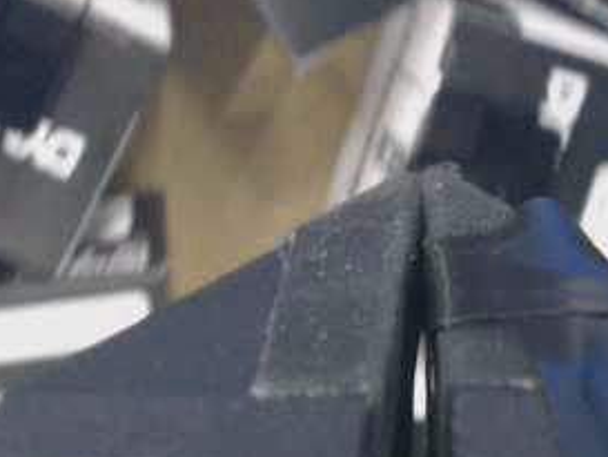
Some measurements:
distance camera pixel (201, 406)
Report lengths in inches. 3.5in
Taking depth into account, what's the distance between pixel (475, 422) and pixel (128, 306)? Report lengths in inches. 7.3in
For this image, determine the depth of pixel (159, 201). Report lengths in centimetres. 31.3cm
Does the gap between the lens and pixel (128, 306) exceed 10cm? yes
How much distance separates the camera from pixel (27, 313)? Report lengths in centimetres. 26.8cm
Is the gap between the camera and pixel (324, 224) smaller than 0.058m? no
